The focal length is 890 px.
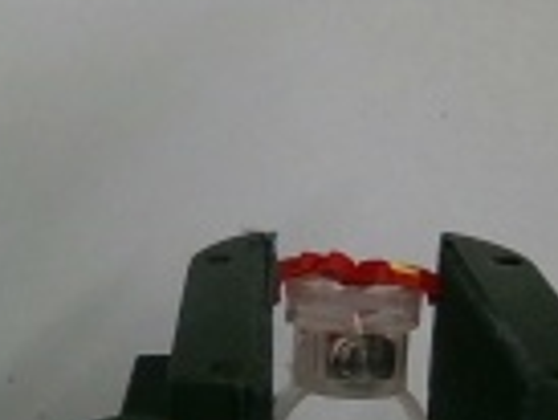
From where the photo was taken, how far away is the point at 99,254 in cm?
17.0

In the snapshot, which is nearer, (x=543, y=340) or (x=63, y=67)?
(x=543, y=340)

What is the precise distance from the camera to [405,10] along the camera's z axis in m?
0.210

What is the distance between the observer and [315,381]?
0.340ft

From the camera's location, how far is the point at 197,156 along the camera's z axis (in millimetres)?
184

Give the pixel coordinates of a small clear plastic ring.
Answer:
(352, 385)

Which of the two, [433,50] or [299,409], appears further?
[433,50]

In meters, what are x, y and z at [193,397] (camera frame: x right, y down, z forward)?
(-0.007, 0.016, 0.075)

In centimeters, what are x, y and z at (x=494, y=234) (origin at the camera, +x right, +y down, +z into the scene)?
(4.5, 0.5, 18.7)

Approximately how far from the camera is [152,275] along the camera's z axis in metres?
0.170

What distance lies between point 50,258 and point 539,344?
0.364 feet

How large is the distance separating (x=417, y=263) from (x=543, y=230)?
30 mm

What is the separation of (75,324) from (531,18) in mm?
130

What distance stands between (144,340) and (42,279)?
0.023 meters

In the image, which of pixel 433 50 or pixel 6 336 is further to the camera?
pixel 433 50

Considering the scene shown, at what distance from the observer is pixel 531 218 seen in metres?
0.190

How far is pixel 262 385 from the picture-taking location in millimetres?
76

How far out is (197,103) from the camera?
0.621 ft
